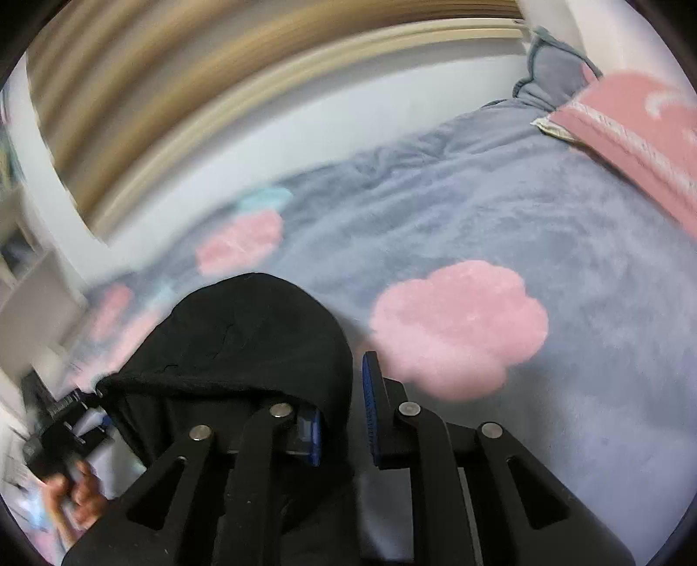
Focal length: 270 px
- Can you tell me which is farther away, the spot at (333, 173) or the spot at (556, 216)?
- the spot at (333, 173)
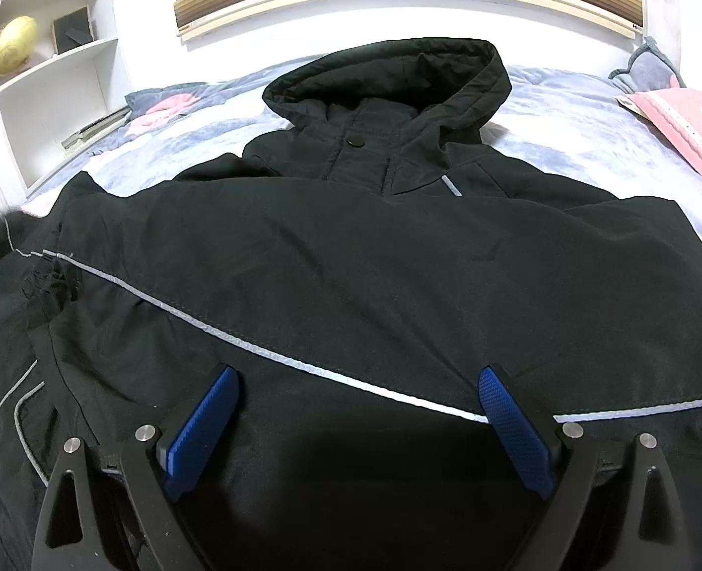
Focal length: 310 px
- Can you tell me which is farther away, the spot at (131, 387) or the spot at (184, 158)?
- the spot at (184, 158)
